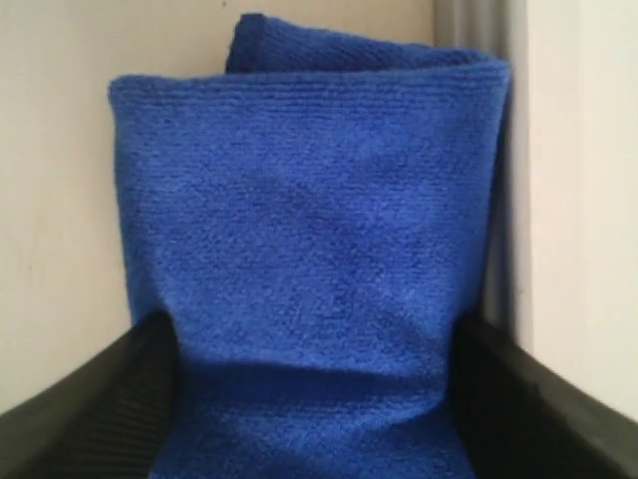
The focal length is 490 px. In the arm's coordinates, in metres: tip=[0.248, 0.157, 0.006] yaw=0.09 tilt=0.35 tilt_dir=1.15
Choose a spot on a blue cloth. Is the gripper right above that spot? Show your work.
Blue cloth: at (304, 189)
Where the gripper would land: (315, 350)
Error right in the image ≈ -0.007 m
Error up in the image ≈ 0.039 m
Image right, in the arm's axes = (cos(yaw), sin(yaw)) = (cos(0.09), sin(0.09)) = (0.996, 0.090)
Image up, in the arm's axes = (-sin(yaw), cos(yaw)) = (-0.090, 0.996)
Move = error right · image right + error up · image up = -0.007 · (0.996, 0.090) + 0.039 · (-0.090, 0.996) = (-0.010, 0.038) m
Target = tip + move = (0.248, 0.157) + (-0.010, 0.038) = (0.238, 0.195) m
Distance to move = √((-0.010)² + 0.038²) = 0.039 m
Lined up (within 0.02 m)? 0.039 ≥ 0.02, so no
